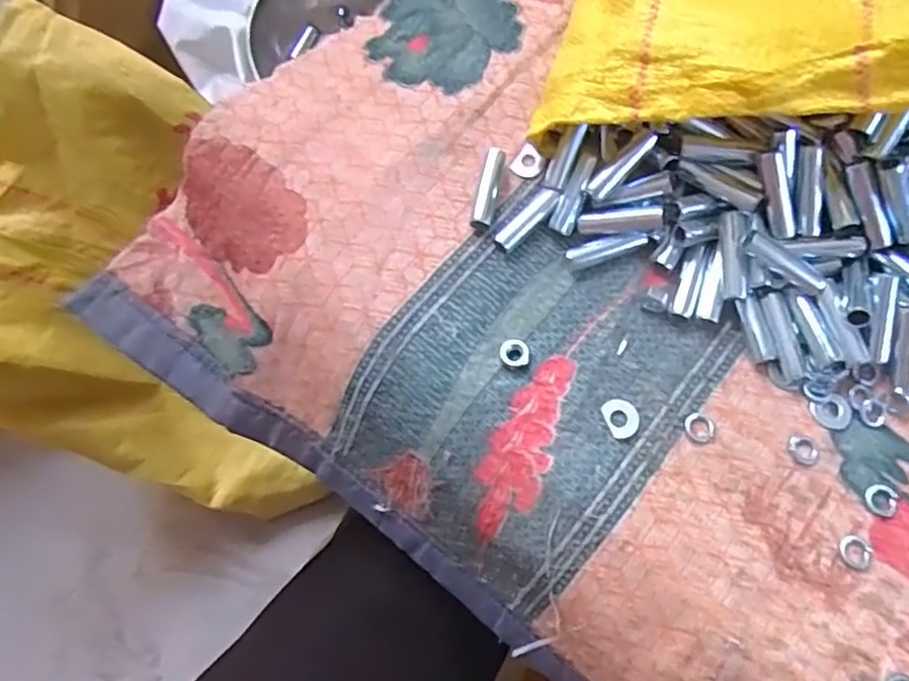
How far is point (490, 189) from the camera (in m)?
0.333
